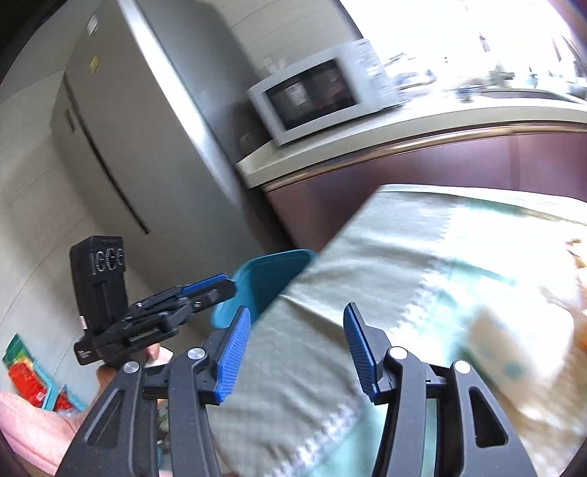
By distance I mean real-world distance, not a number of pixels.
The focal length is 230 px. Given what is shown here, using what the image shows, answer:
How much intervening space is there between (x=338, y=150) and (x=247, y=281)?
1.249 feet

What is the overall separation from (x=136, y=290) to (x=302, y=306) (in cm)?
130.3

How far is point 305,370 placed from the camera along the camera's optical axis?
187 millimetres

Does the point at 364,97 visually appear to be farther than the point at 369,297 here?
Yes

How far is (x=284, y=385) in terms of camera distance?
7.15 inches

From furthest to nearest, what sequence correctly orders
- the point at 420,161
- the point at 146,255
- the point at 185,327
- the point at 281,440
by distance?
the point at 185,327, the point at 146,255, the point at 420,161, the point at 281,440

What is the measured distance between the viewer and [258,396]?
0.181 m

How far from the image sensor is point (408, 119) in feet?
1.395

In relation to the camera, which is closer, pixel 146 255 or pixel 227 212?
pixel 227 212

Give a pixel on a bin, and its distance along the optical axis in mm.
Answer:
(268, 280), 518 mm

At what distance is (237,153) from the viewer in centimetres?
66.4

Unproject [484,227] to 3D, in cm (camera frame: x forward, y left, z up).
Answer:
(20.7, -23.3, 1.9)

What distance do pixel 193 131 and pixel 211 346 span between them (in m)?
0.601

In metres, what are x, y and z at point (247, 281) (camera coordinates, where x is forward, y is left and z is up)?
(0.506, 0.104, -0.098)

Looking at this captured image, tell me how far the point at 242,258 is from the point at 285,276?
0.285 metres

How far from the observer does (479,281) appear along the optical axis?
16.4 cm

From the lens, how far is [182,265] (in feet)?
2.904

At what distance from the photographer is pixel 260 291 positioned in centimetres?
52.6
